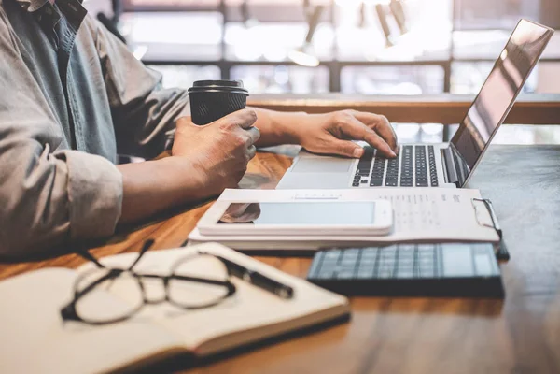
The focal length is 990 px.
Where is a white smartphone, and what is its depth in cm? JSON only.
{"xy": [299, 219], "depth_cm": 90.8}
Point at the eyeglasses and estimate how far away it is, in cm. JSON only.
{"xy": [132, 284], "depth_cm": 76.7}
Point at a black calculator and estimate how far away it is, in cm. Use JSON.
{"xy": [410, 271], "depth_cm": 78.4}
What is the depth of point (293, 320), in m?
0.72
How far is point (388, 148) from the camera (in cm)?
131.2
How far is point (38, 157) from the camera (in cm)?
91.4
